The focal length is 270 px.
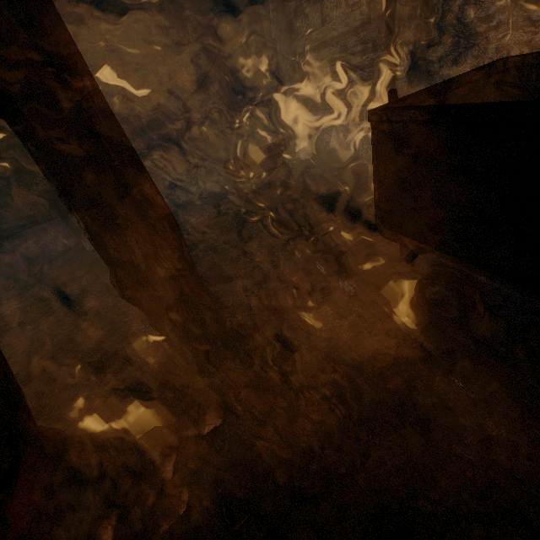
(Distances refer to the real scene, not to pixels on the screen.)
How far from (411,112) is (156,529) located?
252cm

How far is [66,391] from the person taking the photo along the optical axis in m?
2.60

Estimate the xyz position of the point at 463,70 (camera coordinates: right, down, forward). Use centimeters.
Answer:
(273, -281, 380)

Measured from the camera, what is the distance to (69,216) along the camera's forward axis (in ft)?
17.8

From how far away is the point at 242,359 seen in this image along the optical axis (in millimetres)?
2324

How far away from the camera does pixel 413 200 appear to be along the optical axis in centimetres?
143

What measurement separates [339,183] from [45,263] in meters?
6.45

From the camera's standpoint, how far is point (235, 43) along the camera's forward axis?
19.2 feet

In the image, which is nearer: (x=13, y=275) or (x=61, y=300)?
(x=61, y=300)

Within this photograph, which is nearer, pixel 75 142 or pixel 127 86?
pixel 75 142

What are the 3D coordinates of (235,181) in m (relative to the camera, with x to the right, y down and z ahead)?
(-0.60, -1.55, 4.76)

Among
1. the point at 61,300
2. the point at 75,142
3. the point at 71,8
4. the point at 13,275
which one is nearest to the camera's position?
the point at 75,142

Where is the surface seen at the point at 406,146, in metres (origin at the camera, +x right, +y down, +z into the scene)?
(0.67, -0.61, 1.32)

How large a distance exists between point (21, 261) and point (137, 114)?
13.3 feet

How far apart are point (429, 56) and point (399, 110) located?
13.3 ft

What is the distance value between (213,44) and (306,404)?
22.3 feet

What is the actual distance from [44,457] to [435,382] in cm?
217

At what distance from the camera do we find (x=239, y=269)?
3.53 meters

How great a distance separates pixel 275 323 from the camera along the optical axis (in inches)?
101

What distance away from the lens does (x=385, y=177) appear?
5.05 ft

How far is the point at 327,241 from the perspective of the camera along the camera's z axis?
3207 millimetres

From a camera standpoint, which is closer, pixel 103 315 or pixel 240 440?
pixel 240 440

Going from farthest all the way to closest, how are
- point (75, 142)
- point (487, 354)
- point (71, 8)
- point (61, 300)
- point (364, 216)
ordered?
point (71, 8), point (61, 300), point (364, 216), point (487, 354), point (75, 142)
